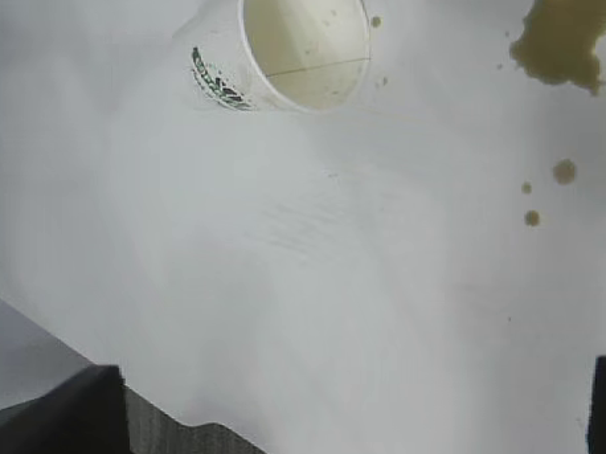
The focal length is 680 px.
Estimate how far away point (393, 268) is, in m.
0.384
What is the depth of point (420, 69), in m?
0.359
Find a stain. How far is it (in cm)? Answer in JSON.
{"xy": [565, 33], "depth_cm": 30.6}
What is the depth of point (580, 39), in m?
0.302
